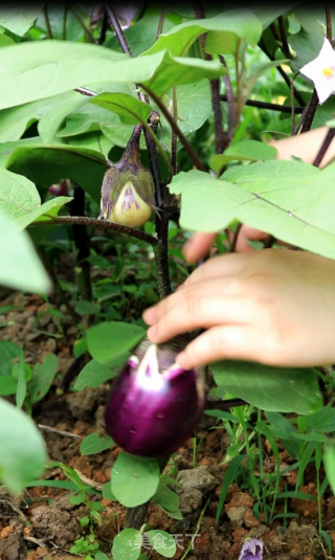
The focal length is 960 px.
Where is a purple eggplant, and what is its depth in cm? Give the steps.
Position in the image: (155, 402)
Edges: (138, 455), (175, 339)
Apparent size = sqrt((175 - 138)^2 + (455 - 339)^2) = 122 px
Actual size: about 9.8 cm
Depth = focal length * actual size / apparent size = 960 * 9.8 / 122 = 77.1 cm
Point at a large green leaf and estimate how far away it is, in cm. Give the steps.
Position in the image: (216, 34)
Edges: (143, 52), (260, 24)
Apparent size = sqrt((260 - 143)^2 + (52 - 24)^2) = 120 px
Actual size: about 8.7 cm
Depth = focal length * actual size / apparent size = 960 * 8.7 / 120 = 69.6 cm
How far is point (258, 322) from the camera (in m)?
0.724
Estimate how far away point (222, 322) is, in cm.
73.9
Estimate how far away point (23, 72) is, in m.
0.649
